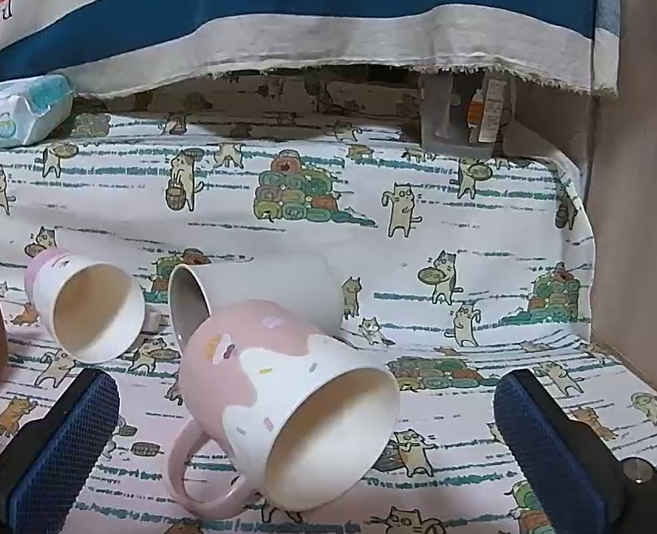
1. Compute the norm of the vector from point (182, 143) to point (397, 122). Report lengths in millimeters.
around 252 mm
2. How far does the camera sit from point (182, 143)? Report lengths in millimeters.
around 388 mm
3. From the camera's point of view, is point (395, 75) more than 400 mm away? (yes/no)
yes
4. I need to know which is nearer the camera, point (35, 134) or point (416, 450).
point (416, 450)
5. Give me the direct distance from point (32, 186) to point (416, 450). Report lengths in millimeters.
around 394 mm
